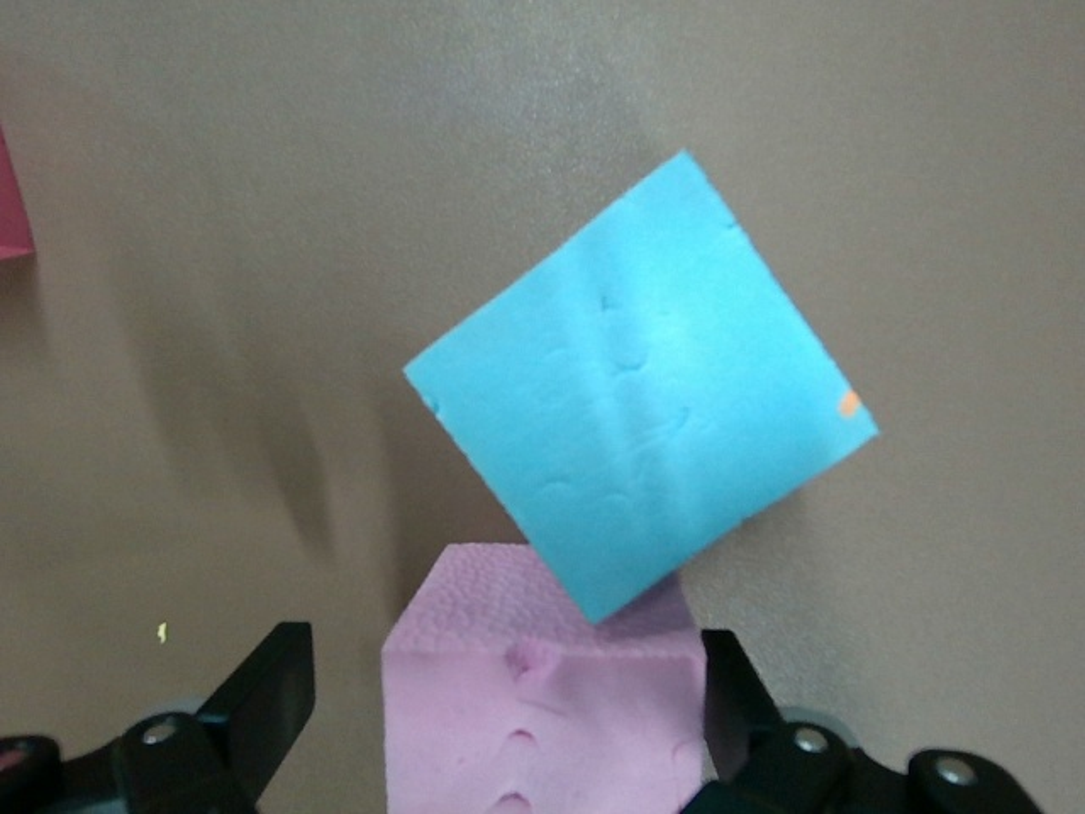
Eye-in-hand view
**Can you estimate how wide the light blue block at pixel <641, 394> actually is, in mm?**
That'd be about 60 millimetres.

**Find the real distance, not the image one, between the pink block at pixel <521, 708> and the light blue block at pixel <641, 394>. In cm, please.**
That's roughly 6.3 centimetres.

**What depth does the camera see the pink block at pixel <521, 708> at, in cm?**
It's roughly 12.2 centimetres from the lens.

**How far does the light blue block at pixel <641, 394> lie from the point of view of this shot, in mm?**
The camera is 113 millimetres from the light blue block at pixel <641, 394>.

